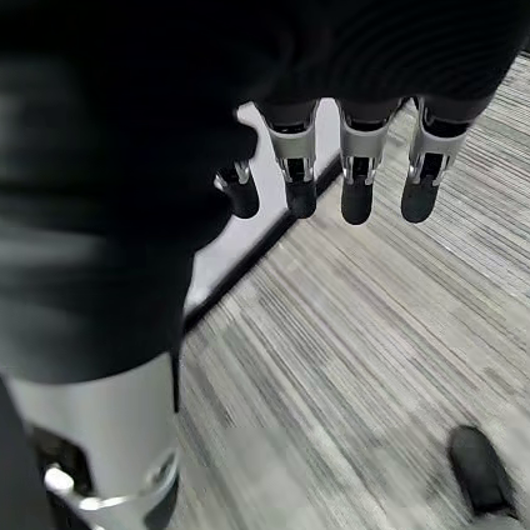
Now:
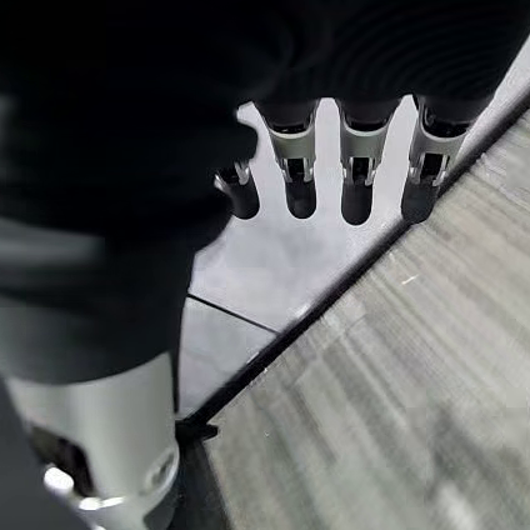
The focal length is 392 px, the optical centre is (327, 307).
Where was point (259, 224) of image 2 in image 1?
hidden
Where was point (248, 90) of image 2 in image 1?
on the gripper
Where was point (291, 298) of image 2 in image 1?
hidden
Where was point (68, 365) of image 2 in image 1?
on the gripper
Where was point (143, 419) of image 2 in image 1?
on the gripper
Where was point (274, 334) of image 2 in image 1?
hidden
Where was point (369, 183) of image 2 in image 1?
on the gripper
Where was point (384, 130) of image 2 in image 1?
on the gripper
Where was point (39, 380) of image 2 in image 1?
on the gripper
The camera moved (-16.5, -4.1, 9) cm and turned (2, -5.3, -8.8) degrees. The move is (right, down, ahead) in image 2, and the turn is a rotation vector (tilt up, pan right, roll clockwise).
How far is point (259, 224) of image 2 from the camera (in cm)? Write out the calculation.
Match in image 1: hidden, so can't triangulate
Depth ≈ 61.7 cm
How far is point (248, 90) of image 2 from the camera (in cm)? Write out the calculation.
Match in image 1: it moves with the camera, so can't triangulate
Depth ≈ 6.2 cm
